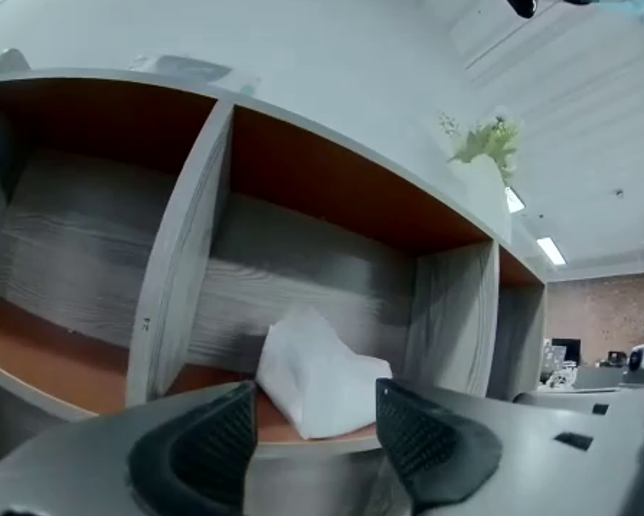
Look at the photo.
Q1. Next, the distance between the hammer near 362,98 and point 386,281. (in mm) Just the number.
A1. Not in the image

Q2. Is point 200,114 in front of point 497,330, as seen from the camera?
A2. Yes

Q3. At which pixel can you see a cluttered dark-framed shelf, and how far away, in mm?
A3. Not visible

